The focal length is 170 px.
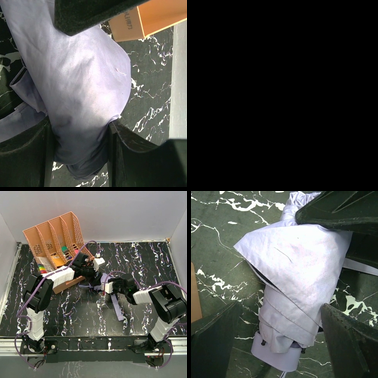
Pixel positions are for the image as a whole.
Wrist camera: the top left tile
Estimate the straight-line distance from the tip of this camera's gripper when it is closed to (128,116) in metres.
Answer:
0.150

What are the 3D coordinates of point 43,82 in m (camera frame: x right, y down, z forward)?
(-0.030, -0.007, 0.102)

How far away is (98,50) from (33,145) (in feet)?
0.226

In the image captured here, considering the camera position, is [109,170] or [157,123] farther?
[157,123]

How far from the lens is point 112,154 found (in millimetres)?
102

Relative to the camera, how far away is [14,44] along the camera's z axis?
0.421 ft

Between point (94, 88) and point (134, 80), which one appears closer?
point (94, 88)

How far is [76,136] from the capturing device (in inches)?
4.23

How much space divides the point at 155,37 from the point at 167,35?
0.241ft

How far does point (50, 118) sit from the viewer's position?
110mm

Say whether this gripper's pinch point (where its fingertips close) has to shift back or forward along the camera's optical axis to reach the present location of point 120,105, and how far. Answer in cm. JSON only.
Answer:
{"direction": "back", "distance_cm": 2.5}

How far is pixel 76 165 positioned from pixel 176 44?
441 millimetres

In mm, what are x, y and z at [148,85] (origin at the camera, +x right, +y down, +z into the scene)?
(109, -16, 336)

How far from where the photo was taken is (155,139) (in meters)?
0.394

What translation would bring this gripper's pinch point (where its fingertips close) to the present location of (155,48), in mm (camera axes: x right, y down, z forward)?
(135, -110, 194)

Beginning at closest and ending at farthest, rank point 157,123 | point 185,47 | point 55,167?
point 55,167 → point 157,123 → point 185,47

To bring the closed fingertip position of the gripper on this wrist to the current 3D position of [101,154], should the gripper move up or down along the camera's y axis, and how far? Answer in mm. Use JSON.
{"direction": "down", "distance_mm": 24}

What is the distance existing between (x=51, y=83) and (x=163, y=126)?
396 millimetres

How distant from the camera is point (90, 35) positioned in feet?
0.352

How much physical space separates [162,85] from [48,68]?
13.91 inches

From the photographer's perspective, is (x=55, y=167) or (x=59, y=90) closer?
(x=59, y=90)

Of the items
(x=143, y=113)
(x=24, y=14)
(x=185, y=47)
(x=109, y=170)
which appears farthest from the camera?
(x=185, y=47)

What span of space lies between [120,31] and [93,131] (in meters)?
0.154

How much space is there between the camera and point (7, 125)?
12.9cm

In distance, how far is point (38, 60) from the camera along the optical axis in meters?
0.099

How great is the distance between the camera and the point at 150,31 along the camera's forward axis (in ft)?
0.698

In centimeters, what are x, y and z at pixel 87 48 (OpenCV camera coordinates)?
(-0.4, -2.8, 10.5)
